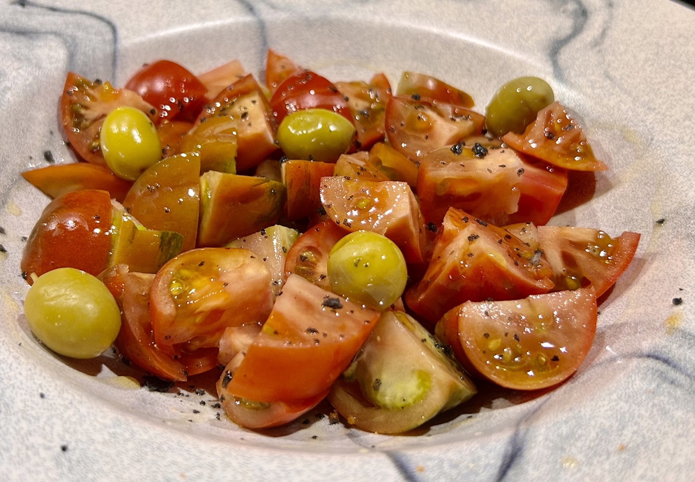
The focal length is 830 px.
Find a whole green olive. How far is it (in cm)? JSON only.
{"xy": [517, 105], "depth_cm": 25.3}
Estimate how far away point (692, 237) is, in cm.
21.7
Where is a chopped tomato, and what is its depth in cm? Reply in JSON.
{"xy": [526, 337], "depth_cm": 20.2}
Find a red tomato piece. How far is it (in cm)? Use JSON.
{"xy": [302, 344], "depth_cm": 18.7}
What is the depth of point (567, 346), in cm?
20.1
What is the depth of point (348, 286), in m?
0.20
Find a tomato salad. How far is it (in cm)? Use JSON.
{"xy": [317, 238], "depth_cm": 22.0}
